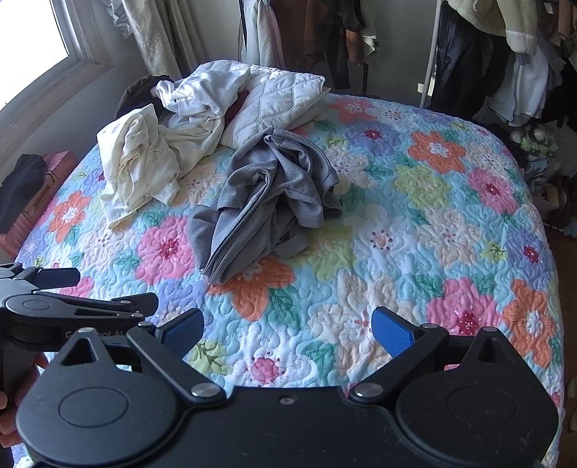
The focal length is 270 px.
Looking at this photo, what's the depth of the spot at pixel 197,351 (cm)? Just the number. -> 40.0
Roughly how far is the spot at pixel 247,40 from the spot at pixel 197,351 in the actual scene (cm)? Just the number. -> 113.4
please estimate depth for the spot at pixel 315,364
Report lengths in cm. Just the number. -> 37.9
Give the depth of the spot at pixel 259,230 relative to the camera. Report lengths in cm. Just the number. -> 45.8
Depth to the spot at pixel 247,40, please. Report lengths in cm. Just the number. -> 93.7
